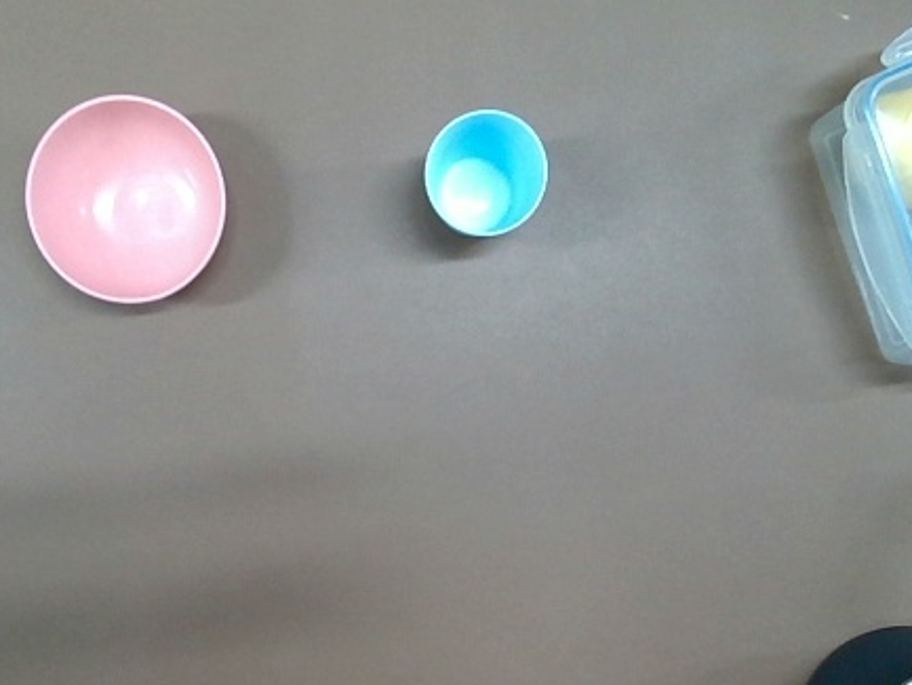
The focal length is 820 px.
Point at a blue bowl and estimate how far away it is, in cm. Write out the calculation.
Location: (489, 159)
Opposite edges: (486, 110), (486, 237)
Size in pixels = 237 − 110 = 127 px
True size ≈ 8.6 cm
Depth = focal length × true size / size in pixels = 820 × 8.6 / 127 = 55.5 cm
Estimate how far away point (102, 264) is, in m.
0.586
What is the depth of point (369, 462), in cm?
61.8
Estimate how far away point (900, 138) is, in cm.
53.1
